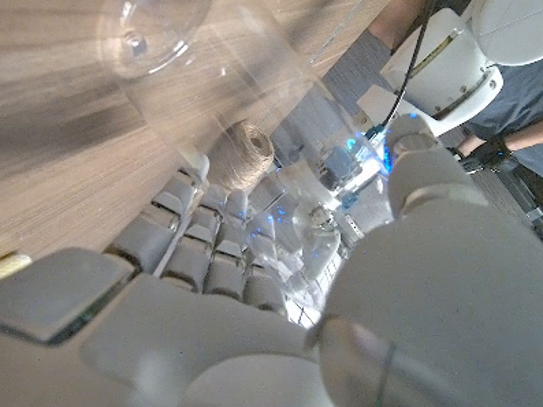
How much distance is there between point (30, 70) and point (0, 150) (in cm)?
4.0

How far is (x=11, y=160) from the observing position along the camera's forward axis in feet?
0.44

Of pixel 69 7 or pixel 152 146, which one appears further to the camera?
pixel 152 146

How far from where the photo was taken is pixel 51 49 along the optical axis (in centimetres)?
10.8

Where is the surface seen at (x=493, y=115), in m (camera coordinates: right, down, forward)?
(0.853, -0.311, 1.251)

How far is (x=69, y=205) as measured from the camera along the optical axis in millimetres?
214

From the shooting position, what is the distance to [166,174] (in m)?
0.34

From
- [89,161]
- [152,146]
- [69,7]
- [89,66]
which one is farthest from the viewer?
[152,146]

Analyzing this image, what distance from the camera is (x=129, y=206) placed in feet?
1.09

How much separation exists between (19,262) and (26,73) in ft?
0.49

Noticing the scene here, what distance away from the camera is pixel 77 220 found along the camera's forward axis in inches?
9.74

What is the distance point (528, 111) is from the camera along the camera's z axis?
1204mm

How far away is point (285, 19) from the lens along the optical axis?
25.9 cm

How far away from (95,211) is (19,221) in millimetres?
82

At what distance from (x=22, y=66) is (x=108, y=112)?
6.1 cm

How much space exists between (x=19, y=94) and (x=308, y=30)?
292 mm

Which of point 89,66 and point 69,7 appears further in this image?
point 89,66

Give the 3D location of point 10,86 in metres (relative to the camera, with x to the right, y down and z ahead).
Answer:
(-0.093, -0.038, 0.106)

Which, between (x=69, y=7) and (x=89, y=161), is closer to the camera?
(x=69, y=7)

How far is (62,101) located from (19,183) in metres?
0.05

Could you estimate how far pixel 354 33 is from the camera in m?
0.56

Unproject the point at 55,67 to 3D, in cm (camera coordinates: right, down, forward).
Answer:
(-8.3, -4.8, 11.5)

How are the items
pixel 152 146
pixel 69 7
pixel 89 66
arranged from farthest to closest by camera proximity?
1. pixel 152 146
2. pixel 89 66
3. pixel 69 7
